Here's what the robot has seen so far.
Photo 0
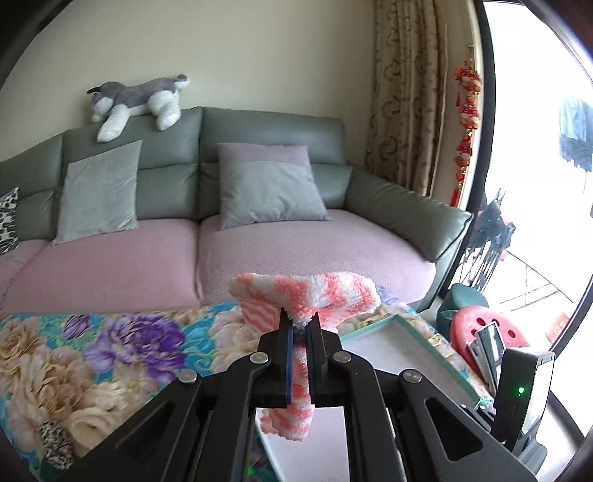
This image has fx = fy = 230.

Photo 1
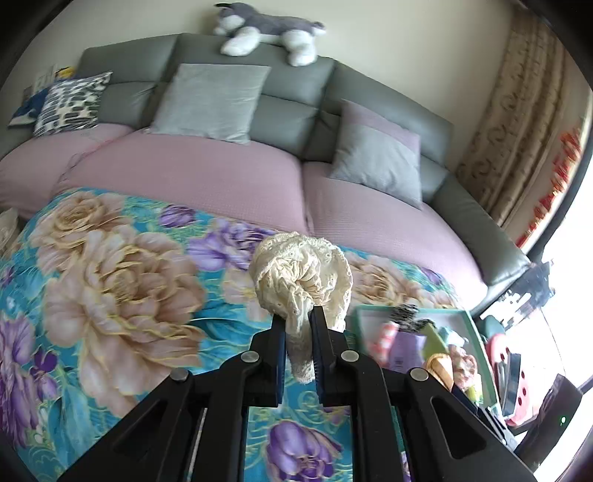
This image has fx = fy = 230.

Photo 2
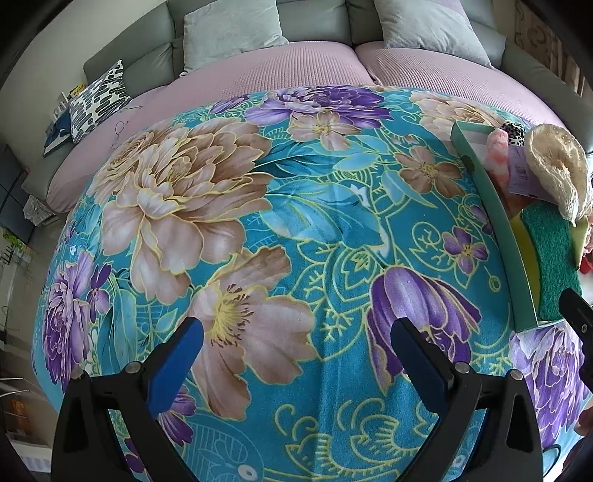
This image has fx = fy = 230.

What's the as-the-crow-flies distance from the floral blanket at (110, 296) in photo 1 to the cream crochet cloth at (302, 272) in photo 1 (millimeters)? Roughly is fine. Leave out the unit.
276
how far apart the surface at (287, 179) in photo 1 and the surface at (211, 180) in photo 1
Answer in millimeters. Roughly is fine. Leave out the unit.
236
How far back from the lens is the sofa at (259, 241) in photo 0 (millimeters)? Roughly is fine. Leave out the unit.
665
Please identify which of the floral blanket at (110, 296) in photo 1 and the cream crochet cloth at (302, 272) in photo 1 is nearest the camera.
cream crochet cloth
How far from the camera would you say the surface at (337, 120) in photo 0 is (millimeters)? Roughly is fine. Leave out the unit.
1135
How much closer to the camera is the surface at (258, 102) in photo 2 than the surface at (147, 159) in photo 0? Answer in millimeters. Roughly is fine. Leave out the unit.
457
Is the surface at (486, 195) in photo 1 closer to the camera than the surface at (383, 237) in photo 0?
No.
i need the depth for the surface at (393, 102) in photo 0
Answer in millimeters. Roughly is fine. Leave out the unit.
1153
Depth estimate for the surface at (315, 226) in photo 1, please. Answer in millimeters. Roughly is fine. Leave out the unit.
556
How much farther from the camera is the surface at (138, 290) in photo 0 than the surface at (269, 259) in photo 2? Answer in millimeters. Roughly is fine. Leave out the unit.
240
